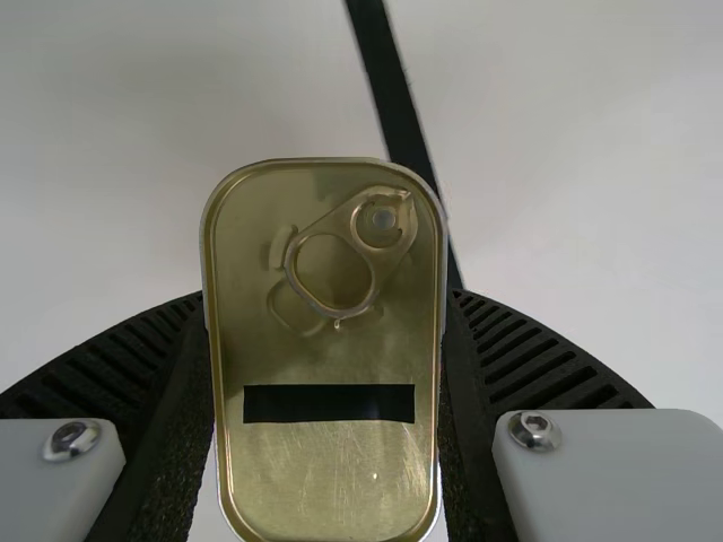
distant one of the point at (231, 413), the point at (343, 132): The point at (343, 132).
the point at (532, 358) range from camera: 9 cm.
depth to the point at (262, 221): 10 cm.
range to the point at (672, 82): 21 cm.
